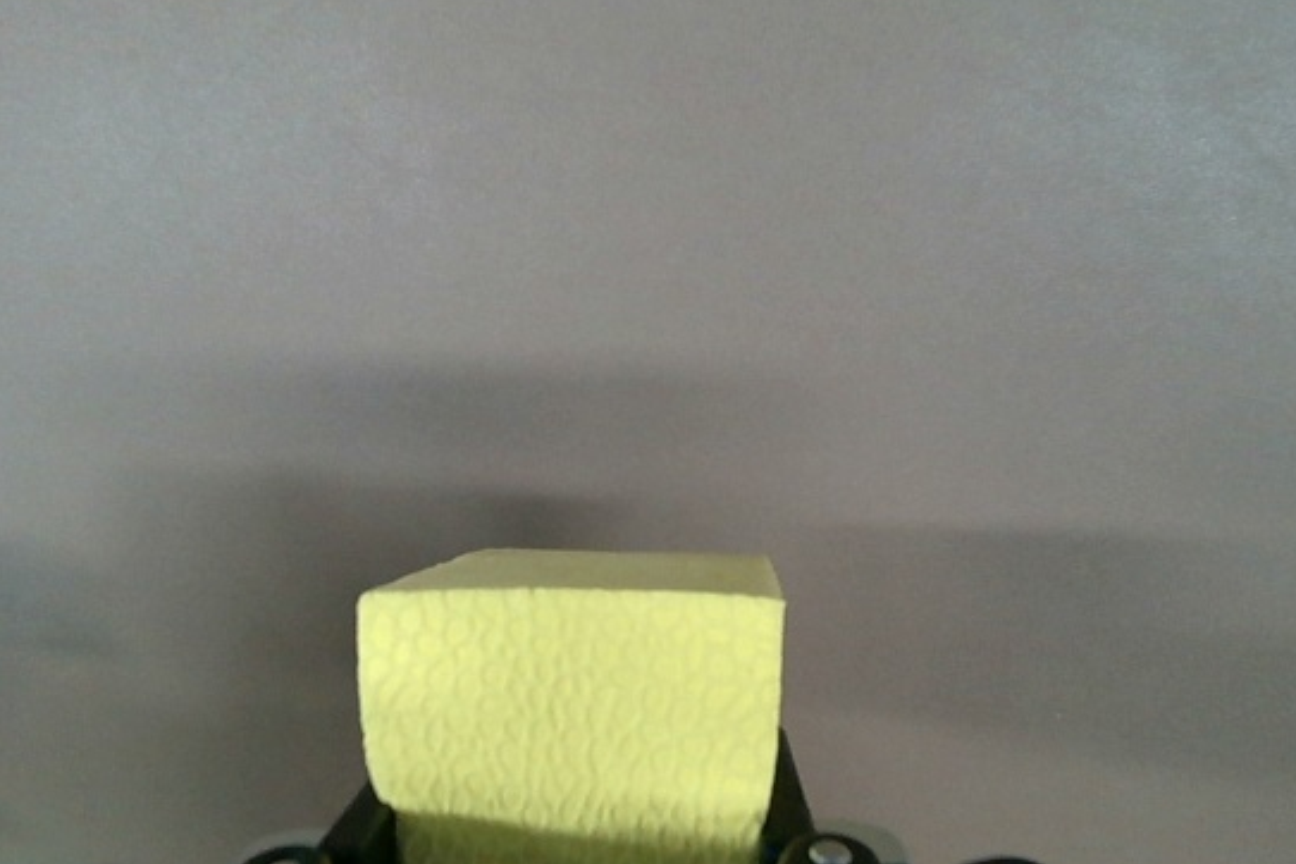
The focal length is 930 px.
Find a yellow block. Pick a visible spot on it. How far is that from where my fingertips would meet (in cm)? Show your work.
Where the fingertips would meet: pixel (591, 767), depth ≈ 16.4 cm
Yellow block: pixel (569, 707), depth ≈ 12.0 cm
Ahead = object depth - fingertip depth = 12.0 - 16.4 = -4.4 cm
Right of the fingertips ≈ 0.0 cm
Down from the fingertips ≈ -2.4 cm
Straight-line distance = sqrt(ahead^2 + right^2 + down^2) = sqrt((-4.4)^2 + 0.0^2 + (-2.4)^2) = 5.0 cm
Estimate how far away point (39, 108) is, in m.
0.327
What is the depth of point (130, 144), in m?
0.321
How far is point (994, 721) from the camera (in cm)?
29.1
